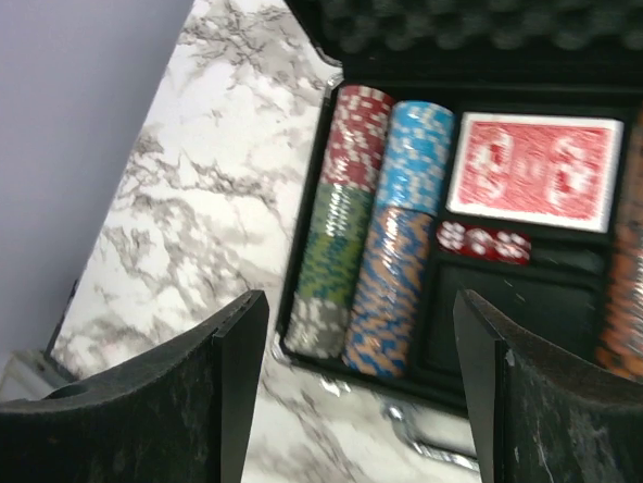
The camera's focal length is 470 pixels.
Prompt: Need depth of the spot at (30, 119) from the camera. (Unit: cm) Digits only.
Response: 44.4

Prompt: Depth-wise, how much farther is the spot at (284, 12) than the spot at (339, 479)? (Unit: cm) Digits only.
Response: 9.0

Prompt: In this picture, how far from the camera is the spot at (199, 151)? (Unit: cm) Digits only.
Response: 44.1

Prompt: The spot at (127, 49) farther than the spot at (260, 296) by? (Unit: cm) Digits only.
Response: 34.2

